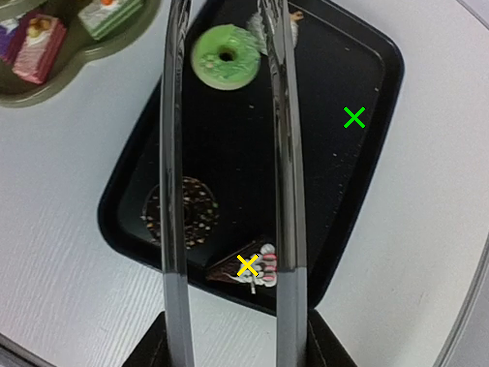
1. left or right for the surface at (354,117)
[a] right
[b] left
[a]
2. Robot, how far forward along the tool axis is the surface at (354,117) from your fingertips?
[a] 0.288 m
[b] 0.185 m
[a]
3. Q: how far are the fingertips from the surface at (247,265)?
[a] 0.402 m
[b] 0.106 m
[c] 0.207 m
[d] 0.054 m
[c]
